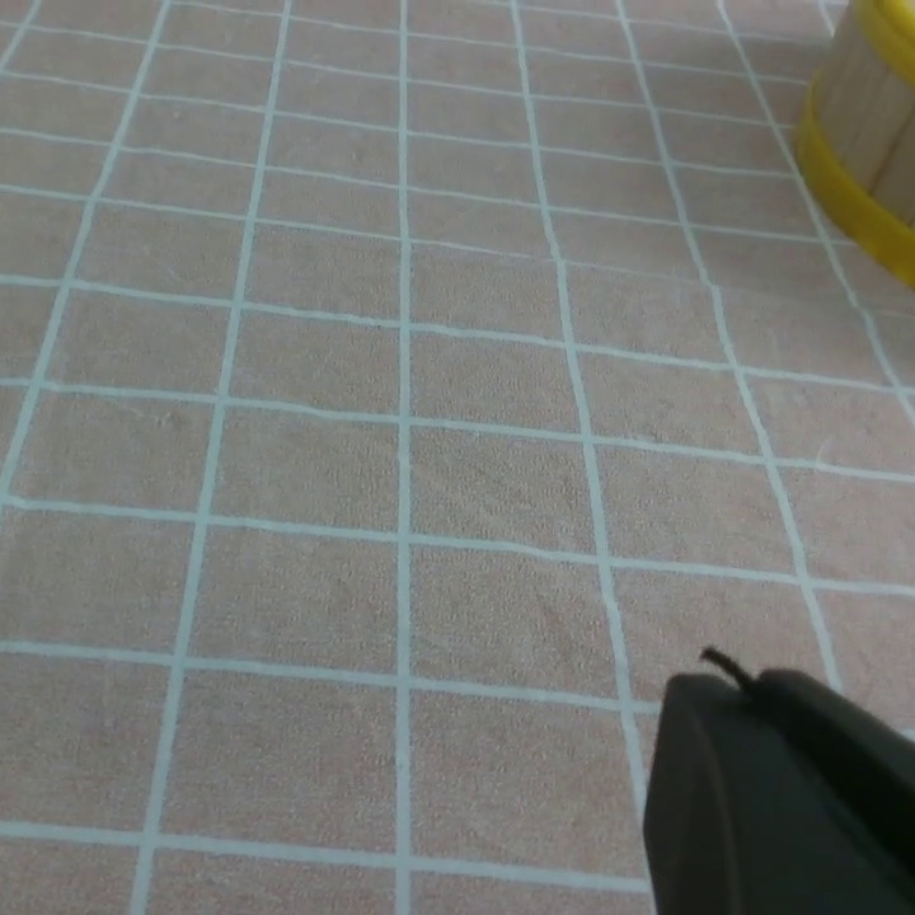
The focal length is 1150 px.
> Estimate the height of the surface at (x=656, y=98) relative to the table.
It's 0 millimeters up.
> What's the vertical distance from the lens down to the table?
It's 199 millimeters up.
